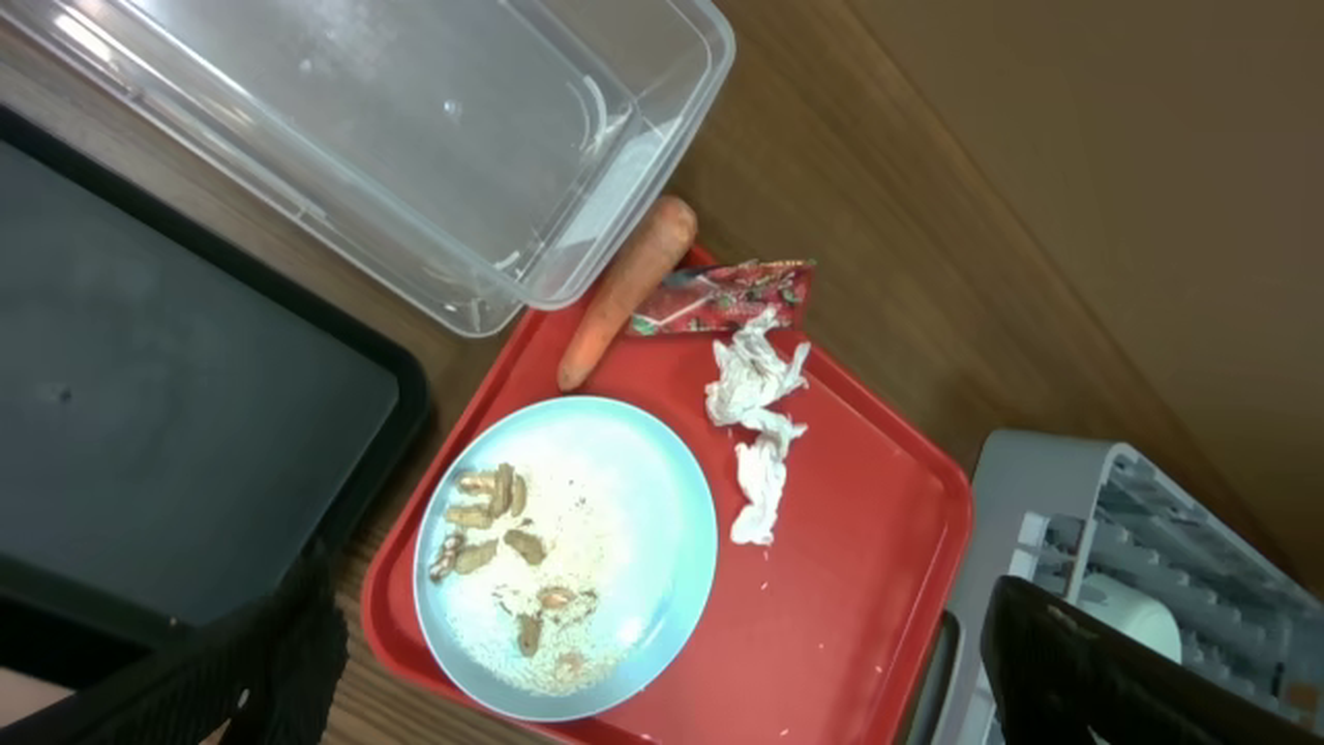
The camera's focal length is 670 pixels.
Q1. 30 cm wide hole, the pale blue plate at (x=605, y=431) pass or not
Answer yes or no.
A1. Yes

Q2. What distance separates the red wrapper at (x=706, y=299) from the large red serving tray at (x=793, y=671)?
A2. 27.4 cm

Q3. Where along the depth axis is the large red serving tray at (x=793, y=671), counting from the camera?
A3. 48.0 cm

Q4. how far the white tissue at (x=756, y=379) from the pale blue plate at (x=605, y=431)
A4. 10.9 cm

